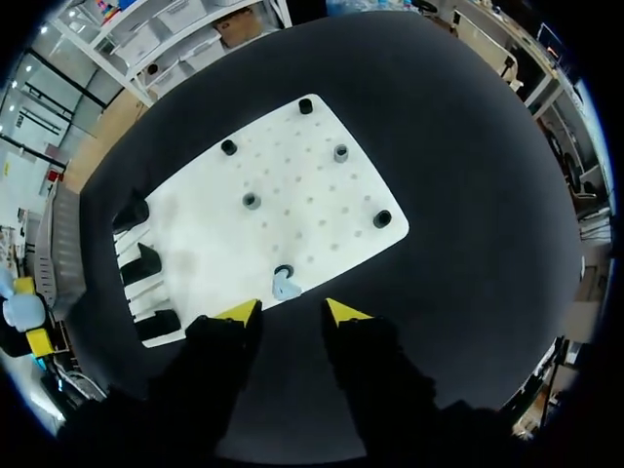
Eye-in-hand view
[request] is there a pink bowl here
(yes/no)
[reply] no
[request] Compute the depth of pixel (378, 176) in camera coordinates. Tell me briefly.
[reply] Close to 15.3 cm.
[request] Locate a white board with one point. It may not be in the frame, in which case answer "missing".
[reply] (322, 195)
